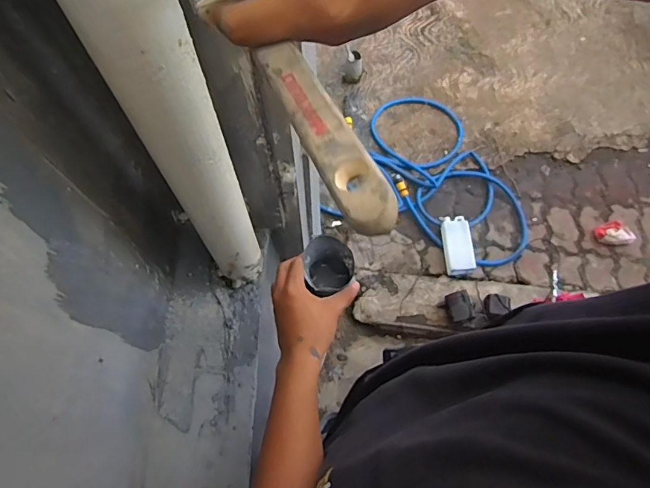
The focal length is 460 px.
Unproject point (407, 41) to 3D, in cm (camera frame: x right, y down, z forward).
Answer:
(37.3, -92.2, 211.1)

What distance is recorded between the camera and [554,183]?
1848 millimetres

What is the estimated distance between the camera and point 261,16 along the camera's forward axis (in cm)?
20.7

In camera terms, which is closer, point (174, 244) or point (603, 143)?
point (174, 244)

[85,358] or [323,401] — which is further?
[323,401]

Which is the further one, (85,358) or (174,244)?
(174,244)

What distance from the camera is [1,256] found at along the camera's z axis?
1.167 ft

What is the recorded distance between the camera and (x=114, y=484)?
56.2 centimetres

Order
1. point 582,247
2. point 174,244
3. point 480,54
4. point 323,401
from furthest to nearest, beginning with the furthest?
point 480,54 → point 582,247 → point 323,401 → point 174,244

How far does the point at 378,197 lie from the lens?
0.539 ft

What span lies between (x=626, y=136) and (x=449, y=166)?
761mm

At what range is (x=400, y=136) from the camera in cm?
192.3

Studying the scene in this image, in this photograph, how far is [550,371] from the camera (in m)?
0.315

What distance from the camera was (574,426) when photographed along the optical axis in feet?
0.855

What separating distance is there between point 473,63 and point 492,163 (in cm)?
52.4

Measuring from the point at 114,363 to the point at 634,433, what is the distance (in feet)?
1.709

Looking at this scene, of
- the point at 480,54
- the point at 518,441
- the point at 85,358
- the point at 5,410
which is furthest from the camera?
the point at 480,54

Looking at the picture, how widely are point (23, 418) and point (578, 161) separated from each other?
79.43 inches

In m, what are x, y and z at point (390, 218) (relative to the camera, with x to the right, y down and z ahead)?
(0.023, -0.009, 0.164)

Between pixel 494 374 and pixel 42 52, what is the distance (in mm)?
476

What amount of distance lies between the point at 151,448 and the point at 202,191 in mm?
417

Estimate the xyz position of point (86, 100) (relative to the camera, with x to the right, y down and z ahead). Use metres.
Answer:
(-0.250, -0.150, 0.474)

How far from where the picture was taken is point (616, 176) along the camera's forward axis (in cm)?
185.4
